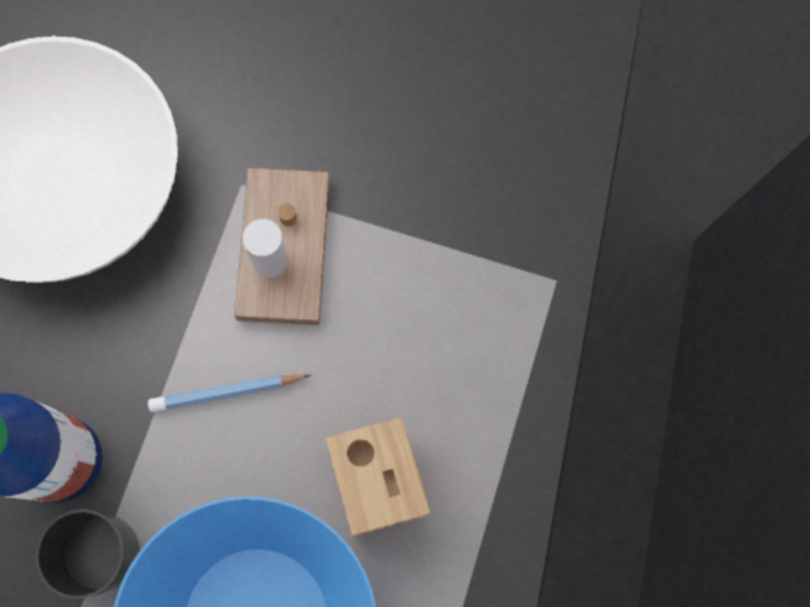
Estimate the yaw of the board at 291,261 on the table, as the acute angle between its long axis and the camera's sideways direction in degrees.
88
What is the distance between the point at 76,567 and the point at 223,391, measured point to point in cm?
14.8
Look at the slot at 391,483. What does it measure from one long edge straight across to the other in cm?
0.7
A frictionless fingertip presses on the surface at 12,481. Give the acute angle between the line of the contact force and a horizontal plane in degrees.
32
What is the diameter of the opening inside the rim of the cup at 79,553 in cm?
5.0
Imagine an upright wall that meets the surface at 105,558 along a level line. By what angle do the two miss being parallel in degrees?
90
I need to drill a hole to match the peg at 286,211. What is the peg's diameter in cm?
1.2
